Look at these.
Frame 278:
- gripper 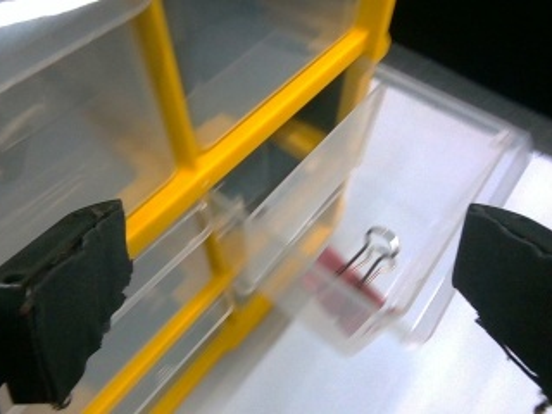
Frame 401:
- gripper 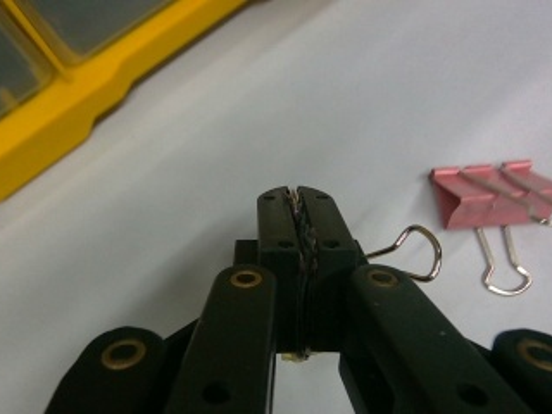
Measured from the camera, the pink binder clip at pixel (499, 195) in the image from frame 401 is 0.145 metres away.
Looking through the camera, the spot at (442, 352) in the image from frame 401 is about 0.057 metres away.
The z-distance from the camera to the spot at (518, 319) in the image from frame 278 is 0.076 metres.
